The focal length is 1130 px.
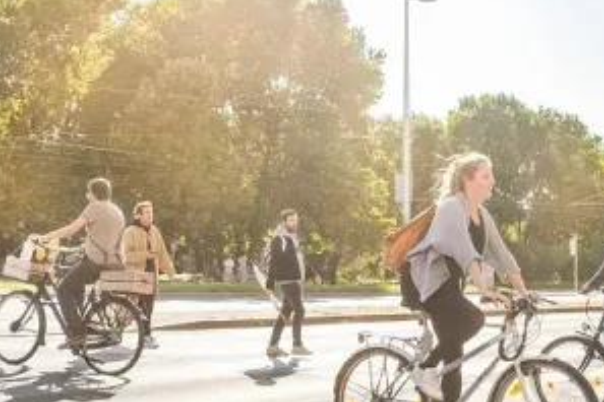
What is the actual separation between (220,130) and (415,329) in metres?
26.6

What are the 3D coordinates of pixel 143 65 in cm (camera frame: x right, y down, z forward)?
(-660, -565, 4728)

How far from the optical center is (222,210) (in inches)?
1828

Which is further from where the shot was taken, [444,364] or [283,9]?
[283,9]

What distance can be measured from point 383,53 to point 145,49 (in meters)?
11.8

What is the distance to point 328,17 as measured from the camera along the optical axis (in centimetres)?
4905

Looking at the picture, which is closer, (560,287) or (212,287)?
(212,287)

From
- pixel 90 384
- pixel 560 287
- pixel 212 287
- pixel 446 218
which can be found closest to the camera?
pixel 446 218

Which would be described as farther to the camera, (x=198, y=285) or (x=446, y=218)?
(x=198, y=285)

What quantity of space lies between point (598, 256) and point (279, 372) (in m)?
64.7

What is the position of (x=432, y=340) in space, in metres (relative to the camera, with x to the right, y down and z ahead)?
(0.79, 0.84, 6.85)

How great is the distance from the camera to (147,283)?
12.7 meters

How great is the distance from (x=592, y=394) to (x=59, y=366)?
7.32 meters

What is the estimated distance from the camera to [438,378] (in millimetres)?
6713

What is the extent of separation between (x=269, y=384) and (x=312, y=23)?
3839 cm

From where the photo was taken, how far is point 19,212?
154 ft

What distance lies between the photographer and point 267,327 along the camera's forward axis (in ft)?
66.4

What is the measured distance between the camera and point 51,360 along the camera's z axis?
12.8 meters

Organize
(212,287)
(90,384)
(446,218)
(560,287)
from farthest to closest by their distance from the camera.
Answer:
(560,287)
(212,287)
(90,384)
(446,218)

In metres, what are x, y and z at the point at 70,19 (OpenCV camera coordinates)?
(-9.15, -7.21, 44.84)

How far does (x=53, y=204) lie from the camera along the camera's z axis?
46.6 metres

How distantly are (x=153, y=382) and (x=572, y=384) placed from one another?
5.65 m

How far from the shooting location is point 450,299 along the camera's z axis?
6705 mm
